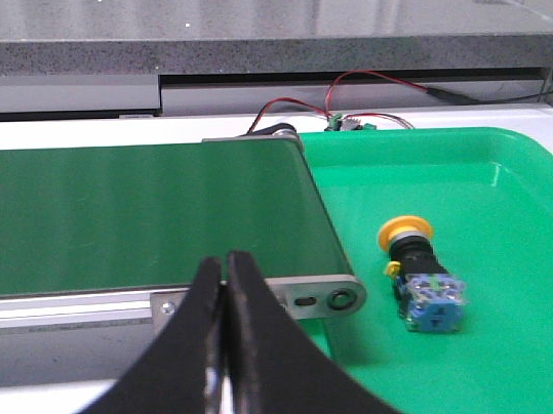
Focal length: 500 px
From the wrist camera view, how far is the green belt from the fingertips?
=> My estimate: 209 mm.
Estimate how far the button sits to the left or right of the gripper tips.
=> Around 121 mm right.
My fingers vs the green tray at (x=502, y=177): how far apart, left to right?
=> Just about 246 mm right.
Robot self-check: advance 80 mm in gripper direction; still short of the button?
=> Yes.
